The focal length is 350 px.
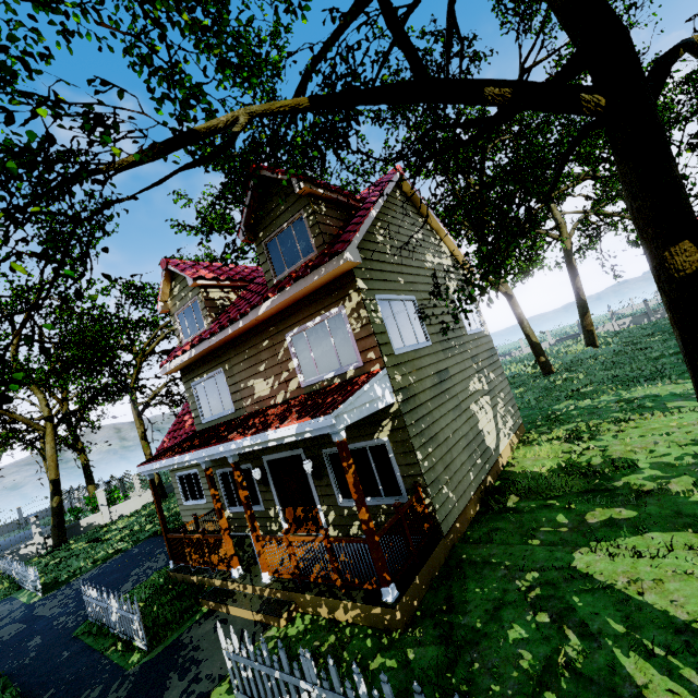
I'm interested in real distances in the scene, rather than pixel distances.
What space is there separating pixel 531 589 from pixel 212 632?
6142 millimetres

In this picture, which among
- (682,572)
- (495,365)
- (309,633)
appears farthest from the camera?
(495,365)

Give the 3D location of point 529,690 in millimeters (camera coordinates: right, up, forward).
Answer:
(1999, -3787, 3865)

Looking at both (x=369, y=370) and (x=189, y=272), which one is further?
(x=189, y=272)

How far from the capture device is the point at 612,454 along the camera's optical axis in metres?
8.89

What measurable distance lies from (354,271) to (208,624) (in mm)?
8052

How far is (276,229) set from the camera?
28.1 feet

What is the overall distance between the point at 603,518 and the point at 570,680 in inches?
137

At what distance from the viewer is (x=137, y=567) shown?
1234 cm

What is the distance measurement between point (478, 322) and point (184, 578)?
12.3 metres

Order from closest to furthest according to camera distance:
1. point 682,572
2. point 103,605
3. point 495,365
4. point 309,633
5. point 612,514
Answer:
point 682,572 < point 309,633 < point 612,514 < point 103,605 < point 495,365

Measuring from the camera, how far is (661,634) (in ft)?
13.0

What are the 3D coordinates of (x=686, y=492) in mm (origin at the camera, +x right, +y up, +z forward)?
(6079, -2583, 6285)

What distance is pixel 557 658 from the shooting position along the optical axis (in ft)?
13.5

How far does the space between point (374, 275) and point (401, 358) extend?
2005 millimetres

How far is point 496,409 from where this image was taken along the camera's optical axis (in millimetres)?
11469

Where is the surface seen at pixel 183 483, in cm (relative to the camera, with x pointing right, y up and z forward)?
(-709, -578, 1497)

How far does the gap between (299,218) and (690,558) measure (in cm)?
900

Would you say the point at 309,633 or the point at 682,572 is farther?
the point at 309,633

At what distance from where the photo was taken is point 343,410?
5805mm

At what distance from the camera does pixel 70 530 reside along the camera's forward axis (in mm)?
21219

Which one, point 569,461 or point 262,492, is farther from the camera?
point 262,492

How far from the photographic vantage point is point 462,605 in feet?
17.8
